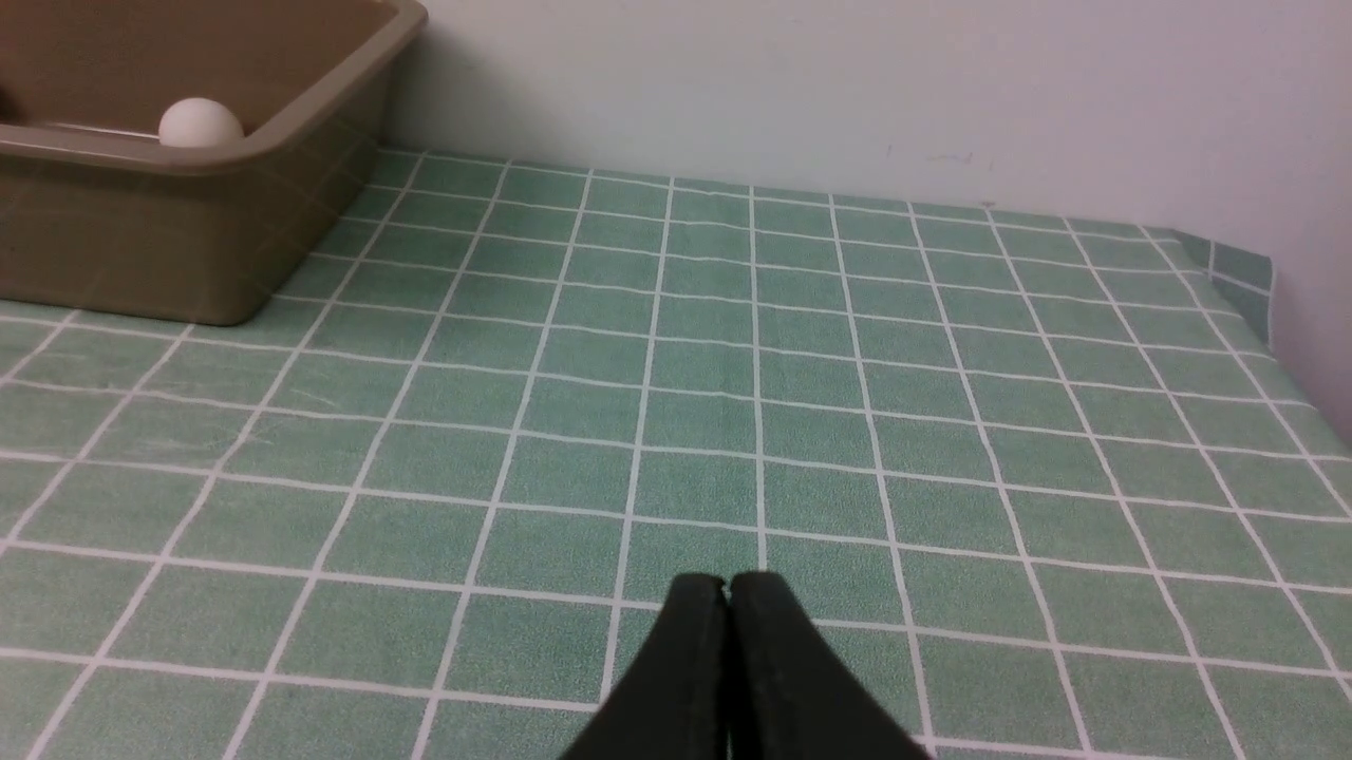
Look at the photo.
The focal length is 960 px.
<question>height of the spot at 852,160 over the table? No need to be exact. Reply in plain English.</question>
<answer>Its height is 2 centimetres.</answer>
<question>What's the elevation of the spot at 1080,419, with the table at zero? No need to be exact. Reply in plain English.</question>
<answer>It's 0 centimetres up.</answer>
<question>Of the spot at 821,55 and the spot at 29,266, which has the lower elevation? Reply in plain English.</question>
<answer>The spot at 29,266 is lower.</answer>
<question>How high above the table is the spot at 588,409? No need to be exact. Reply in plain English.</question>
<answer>Its height is 0 centimetres.</answer>
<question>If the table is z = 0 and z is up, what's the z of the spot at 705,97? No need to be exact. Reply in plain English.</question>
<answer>Its height is 5 centimetres.</answer>
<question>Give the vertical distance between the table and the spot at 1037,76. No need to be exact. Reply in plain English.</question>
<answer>It's 8 centimetres up.</answer>
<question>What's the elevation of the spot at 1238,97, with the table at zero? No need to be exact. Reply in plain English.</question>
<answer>It's 8 centimetres up.</answer>
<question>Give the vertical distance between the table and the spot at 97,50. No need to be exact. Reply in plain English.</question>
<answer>Its height is 5 centimetres.</answer>
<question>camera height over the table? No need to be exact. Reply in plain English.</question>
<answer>It's 24 centimetres up.</answer>
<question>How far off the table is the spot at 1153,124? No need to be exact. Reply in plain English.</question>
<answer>It's 6 centimetres up.</answer>
